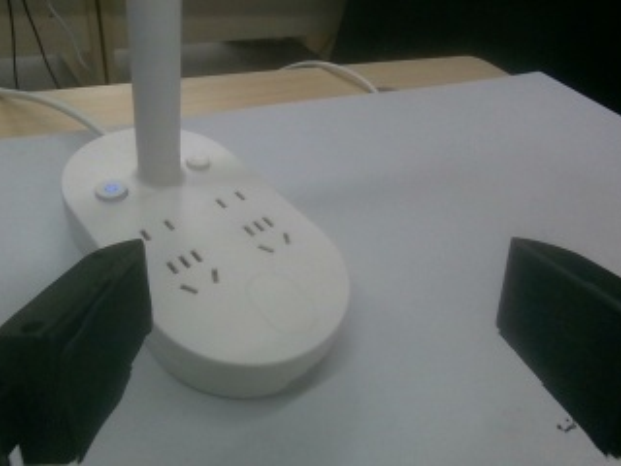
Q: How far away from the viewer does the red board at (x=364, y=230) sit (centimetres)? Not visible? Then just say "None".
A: None
Q: Can you measure pixel (x=226, y=206) to the small button at (x=111, y=191) (centimetres)? Not visible? Then just say "None".
A: 5.9 cm
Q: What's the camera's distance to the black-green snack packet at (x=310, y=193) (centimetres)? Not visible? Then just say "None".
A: None
Q: Is distance camera to pixel (x=427, y=439) smaller than 40 cm? Return a boolean.
A: true
Q: Report the depth value at pixel (x=156, y=284). Use centimetres.
A: 17.9 cm
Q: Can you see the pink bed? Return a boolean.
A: false
